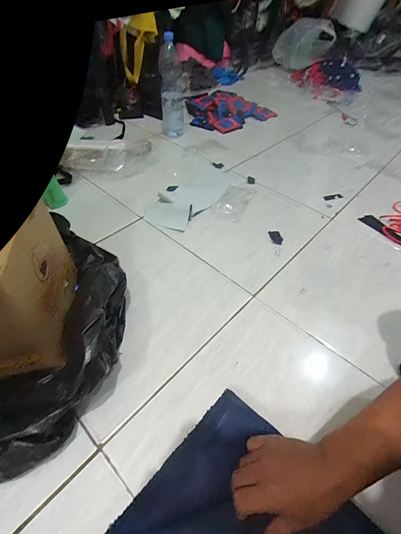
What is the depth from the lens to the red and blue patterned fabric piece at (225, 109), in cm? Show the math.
Edge pixels: (192, 126), (265, 106)
Actual span parallel to the image plane ≈ 35.5 cm
Span in pixels = √((265 - 192)² + (126 - 106)²) = 76 px
Focal length ≈ 270 px
Depth = focal length × actual span / span in pixels = 270 × 35.5 / 76 = 126.1 cm
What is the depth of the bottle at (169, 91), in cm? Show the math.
Edge pixels: (167, 31), (174, 137)
Actual span parallel to the image plane ≈ 40.8 cm
Span in pixels = √((174 - 167)² + (137 - 31)²) = 106 px
Depth = focal length × actual span / span in pixels = 270 × 40.8 / 106 = 103.9 cm
